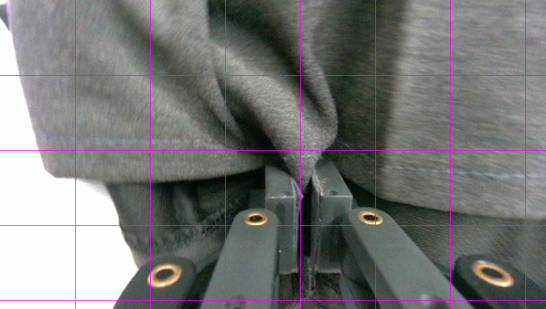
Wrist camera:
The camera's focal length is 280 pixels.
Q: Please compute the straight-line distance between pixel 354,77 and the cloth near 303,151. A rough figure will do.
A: The direct distance between pixel 354,77 and the cloth near 303,151 works out to 3 centimetres.
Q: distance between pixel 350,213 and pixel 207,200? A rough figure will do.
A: distance from pixel 350,213 to pixel 207,200 is roughly 5 centimetres
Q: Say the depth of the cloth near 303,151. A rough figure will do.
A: The camera's distance to the cloth near 303,151 comes out to 9 centimetres.
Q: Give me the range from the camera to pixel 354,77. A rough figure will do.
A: The camera sees pixel 354,77 at a depth of 9 centimetres.
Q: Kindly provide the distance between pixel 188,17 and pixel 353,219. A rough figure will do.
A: The vector from pixel 188,17 to pixel 353,219 has a length of 7 centimetres.
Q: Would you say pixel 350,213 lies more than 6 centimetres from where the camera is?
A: Yes
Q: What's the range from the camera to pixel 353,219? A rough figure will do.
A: The camera's distance to pixel 353,219 comes out to 7 centimetres.
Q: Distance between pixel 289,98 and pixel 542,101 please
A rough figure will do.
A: Going straight from pixel 289,98 to pixel 542,101 covers 7 centimetres.
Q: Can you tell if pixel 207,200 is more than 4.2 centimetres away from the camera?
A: Yes
